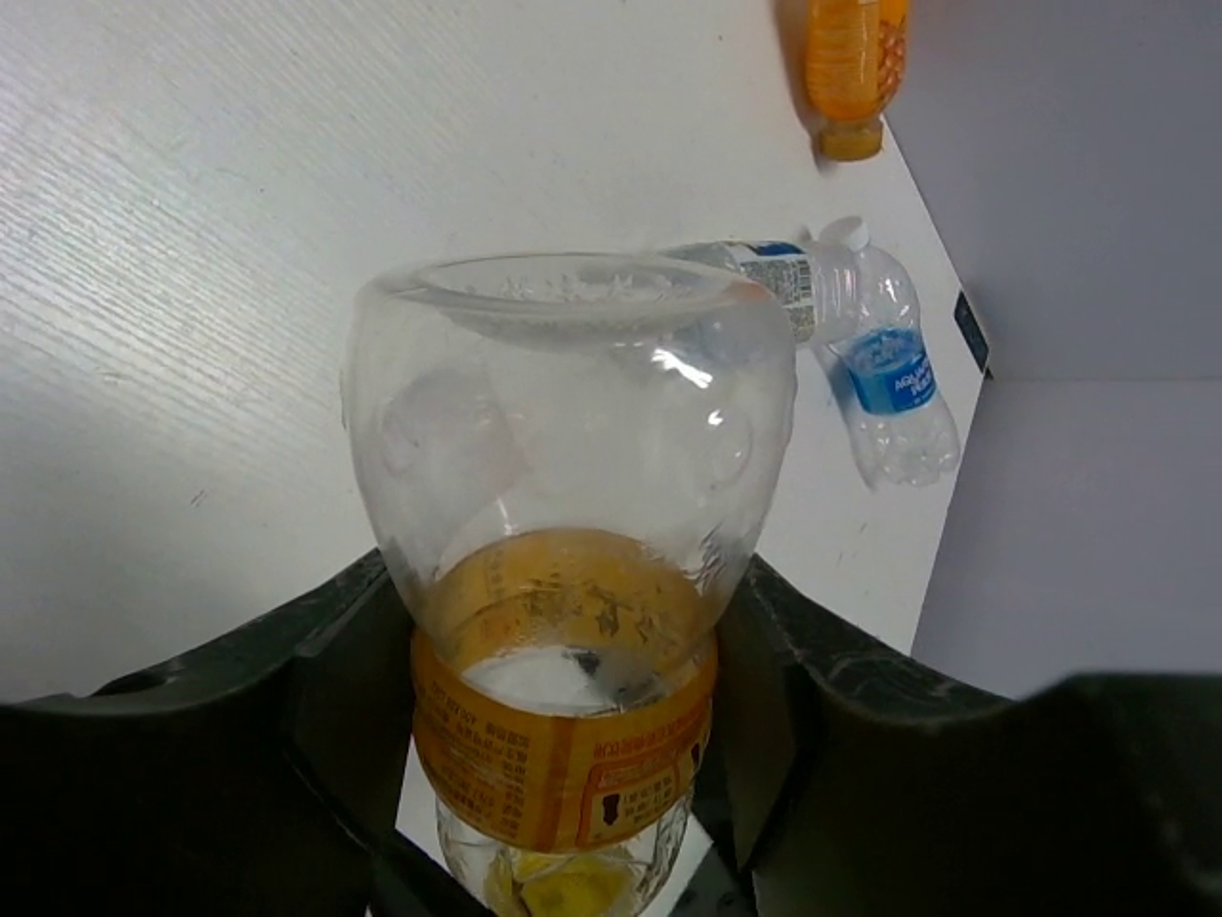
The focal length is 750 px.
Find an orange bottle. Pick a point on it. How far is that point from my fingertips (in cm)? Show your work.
Where the fingertips would meet: pixel (569, 550), depth ≈ 14.9 cm
Orange bottle: pixel (860, 37), depth ≈ 46.3 cm
Forward = object depth - fingertip depth = 46.3 - 14.9 = 31.4 cm
Right of the fingertips ≈ 17.0 cm
Down from the fingertips ≈ -28.4 cm
Straight-line distance = √(forward² + right² + down²) = √(31.4² + 17.0² + (-28.4)²) = 45.6 cm
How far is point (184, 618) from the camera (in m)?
0.266
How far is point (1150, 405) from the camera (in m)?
0.746
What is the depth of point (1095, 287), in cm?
67.6
